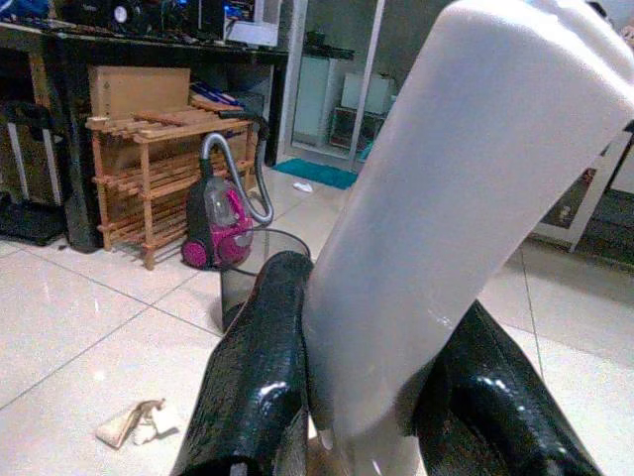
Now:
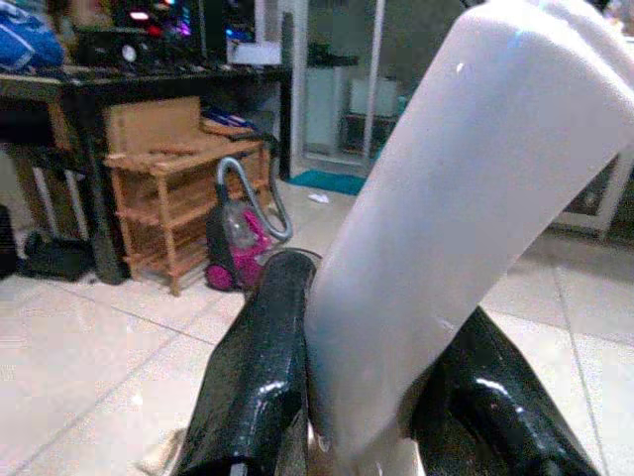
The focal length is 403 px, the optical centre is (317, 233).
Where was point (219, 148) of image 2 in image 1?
[207, 123]
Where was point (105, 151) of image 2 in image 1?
[87, 112]
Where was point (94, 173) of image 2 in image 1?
[74, 134]
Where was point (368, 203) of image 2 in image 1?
moved
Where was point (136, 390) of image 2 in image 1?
[99, 359]
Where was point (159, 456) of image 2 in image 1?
[120, 427]
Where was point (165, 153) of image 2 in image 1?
[151, 121]
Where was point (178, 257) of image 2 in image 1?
[155, 230]
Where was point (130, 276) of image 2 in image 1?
[102, 245]
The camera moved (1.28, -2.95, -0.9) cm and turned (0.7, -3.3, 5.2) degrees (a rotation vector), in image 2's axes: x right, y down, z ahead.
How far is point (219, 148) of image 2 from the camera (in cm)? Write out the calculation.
Match in image 1: (207, 123)
Lens distortion: small
Without the rotation = (207, 123) rotated by (-0.7, 3.3, -5.2) degrees = (223, 139)
Disparity in y = 139 - 148 = -9 px, too small to triangulate
Depth ≈ 134.9 cm
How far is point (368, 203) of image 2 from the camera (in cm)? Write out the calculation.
Match in image 1: it moved, so can't triangulate
Depth ≈ 6.1 cm
